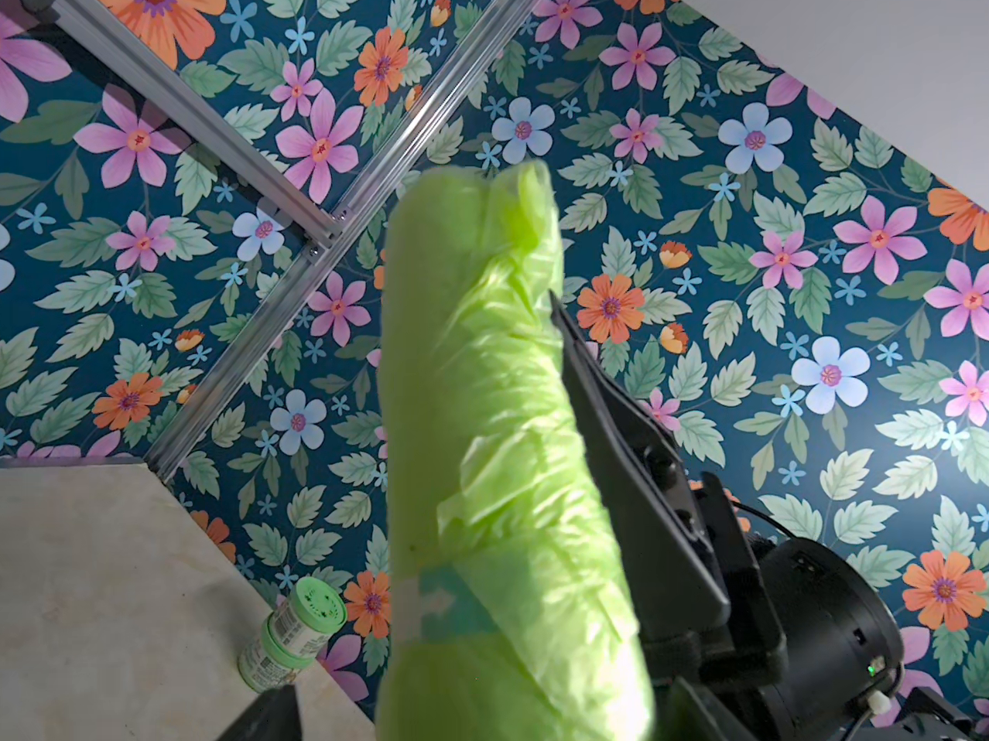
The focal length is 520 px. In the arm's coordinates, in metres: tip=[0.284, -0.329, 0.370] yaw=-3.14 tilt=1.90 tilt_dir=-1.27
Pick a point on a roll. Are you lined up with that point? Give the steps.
Roll: at (499, 474)
Spot straight below the gripper: below the picture
Offset right in the picture ≈ -0.026 m
Offset up in the picture ≈ -0.002 m
Picture right, in the arm's axes = (cos(yaw), sin(yaw)) = (cos(-3.14), sin(-3.14)) = (-1.000, -0.002)
Picture up, in the arm's axes = (-sin(yaw), cos(yaw)) = (0.002, -1.000)
Move = offset right × picture right + offset up × picture up = -0.026 × (-1.000, -0.002) + (-0.002) × (0.002, -1.000) = (0.026, 0.002) m
Goal = tip + move = (0.284, -0.329) + (0.026, 0.002) = (0.310, -0.327) m
Distance to move = √(0.026² + 0.002²) = 0.026 m
Lined up (within 0.02 m)? 0.026 ≥ 0.02, so no
